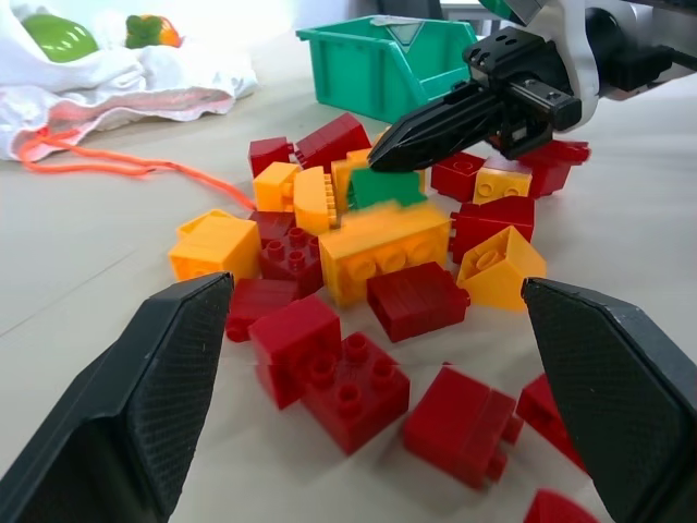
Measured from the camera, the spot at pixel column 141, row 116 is 45.5 cm away.
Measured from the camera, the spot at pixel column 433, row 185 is 29.3 cm away.
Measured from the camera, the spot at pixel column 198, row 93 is 45.5 cm away.
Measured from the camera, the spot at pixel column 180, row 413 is 7.0 cm away.
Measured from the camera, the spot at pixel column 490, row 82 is 21.7 cm away.
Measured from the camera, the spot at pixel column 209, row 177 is 33.0 cm away.
